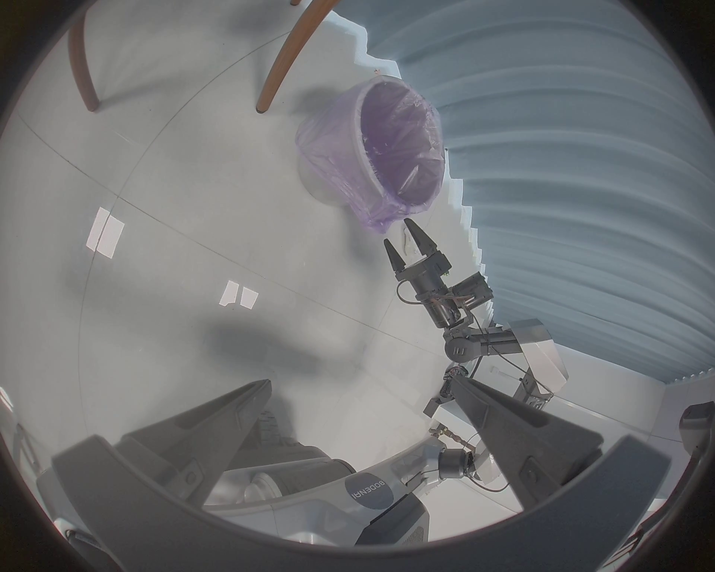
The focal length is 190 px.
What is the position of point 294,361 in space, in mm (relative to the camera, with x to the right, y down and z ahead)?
(-179, 211, 495)

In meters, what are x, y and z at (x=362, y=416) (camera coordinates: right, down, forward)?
(0.015, 0.618, 0.794)

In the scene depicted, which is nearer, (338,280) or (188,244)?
(188,244)

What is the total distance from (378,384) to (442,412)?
3.224 feet

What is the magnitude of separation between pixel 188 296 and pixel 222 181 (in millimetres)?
232

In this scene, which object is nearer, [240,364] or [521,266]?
[240,364]

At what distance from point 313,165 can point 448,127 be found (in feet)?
2.047

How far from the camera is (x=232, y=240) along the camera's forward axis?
33.4cm

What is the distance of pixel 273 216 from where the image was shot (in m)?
0.376

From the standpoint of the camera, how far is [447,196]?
2.607 feet

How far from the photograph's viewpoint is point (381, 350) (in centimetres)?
74.5

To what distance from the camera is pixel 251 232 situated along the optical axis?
355 millimetres

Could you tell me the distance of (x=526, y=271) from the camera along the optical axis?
1.010 m

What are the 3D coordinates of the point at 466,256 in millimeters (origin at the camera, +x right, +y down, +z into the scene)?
(656, -179, 1077)

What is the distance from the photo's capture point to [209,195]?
0.282 m

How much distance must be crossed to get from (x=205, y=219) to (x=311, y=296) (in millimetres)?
299

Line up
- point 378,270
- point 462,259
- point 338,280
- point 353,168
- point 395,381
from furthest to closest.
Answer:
1. point 462,259
2. point 395,381
3. point 378,270
4. point 338,280
5. point 353,168

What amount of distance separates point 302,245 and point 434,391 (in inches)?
62.47

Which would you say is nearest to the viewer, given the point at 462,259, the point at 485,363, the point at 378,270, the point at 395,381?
the point at 378,270

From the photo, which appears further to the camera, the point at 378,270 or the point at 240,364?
the point at 378,270

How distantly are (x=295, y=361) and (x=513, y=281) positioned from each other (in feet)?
5.040

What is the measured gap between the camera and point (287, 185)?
377 mm

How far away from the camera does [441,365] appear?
1.329 metres
